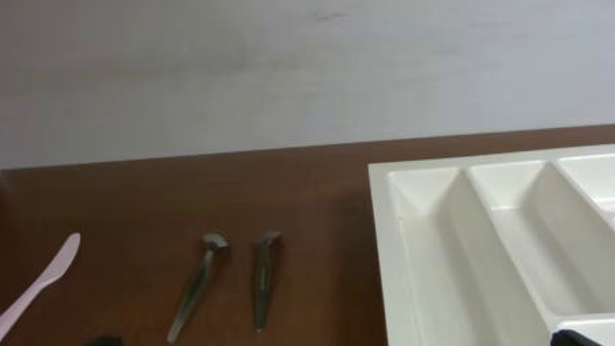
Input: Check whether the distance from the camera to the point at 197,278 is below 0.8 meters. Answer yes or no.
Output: Yes.
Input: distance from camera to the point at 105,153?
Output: 0.666 meters.
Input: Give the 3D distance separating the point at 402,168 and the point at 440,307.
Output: 0.150 meters.
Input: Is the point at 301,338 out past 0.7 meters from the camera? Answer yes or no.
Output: No.
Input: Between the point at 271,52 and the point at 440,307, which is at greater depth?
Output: The point at 271,52.
